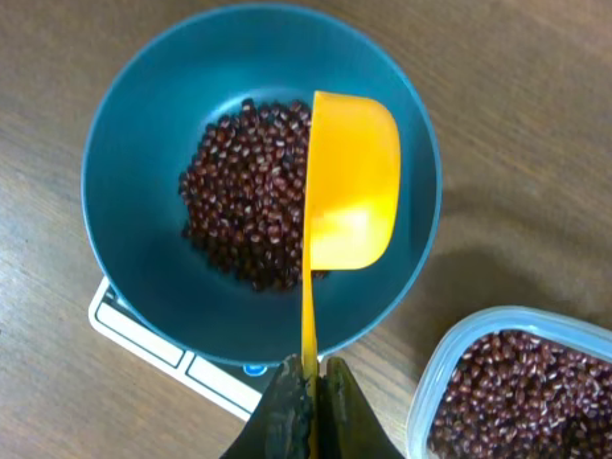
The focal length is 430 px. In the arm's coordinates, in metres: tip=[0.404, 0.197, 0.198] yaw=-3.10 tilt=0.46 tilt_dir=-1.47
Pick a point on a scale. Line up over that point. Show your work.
Scale: pixel (231, 385)
Going straight down, the gripper lands at: (328, 288)
Gap right in the picture ≈ -0.064 m
Gap up in the picture ≈ -0.070 m
Picture right, in the arm's axes = (cos(yaw), sin(yaw)) = (cos(-3.10), sin(-3.10)) = (-0.999, -0.042)
Picture up, in the arm's axes = (-sin(yaw), cos(yaw)) = (0.042, -0.999)
Move = gap right × picture right + gap up × picture up = -0.064 × (-0.999, -0.042) + (-0.070) × (0.042, -0.999) = (0.061, 0.073) m
Target = tip + move = (0.404, 0.197) + (0.061, 0.073) = (0.465, 0.270) m
Distance to move = √(0.061² + 0.073²) = 0.095 m
Lined up before moving (within 0.02 m)? 0.095 ≥ 0.02, so no
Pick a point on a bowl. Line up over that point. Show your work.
Bowl: pixel (268, 53)
Going straight down, the gripper lands at: (328, 288)
Gap right in the picture ≈ -0.032 m
Gap up in the picture ≈ 0.128 m
Picture right, in the arm's axes = (cos(yaw), sin(yaw)) = (cos(-3.10), sin(-3.10)) = (-0.999, -0.042)
Picture up, in the arm's axes = (-sin(yaw), cos(yaw)) = (0.042, -0.999)
Move = gap right × picture right + gap up × picture up = -0.032 × (-0.999, -0.042) + 0.128 × (0.042, -0.999) = (0.037, -0.127) m
Target = tip + move = (0.404, 0.197) + (0.037, -0.127) = (0.441, 0.070) m
Distance to move = √(0.037² + (-0.127)²) = 0.132 m
Lined up before moving (within 0.02 m)? 0.132 ≥ 0.02, so no
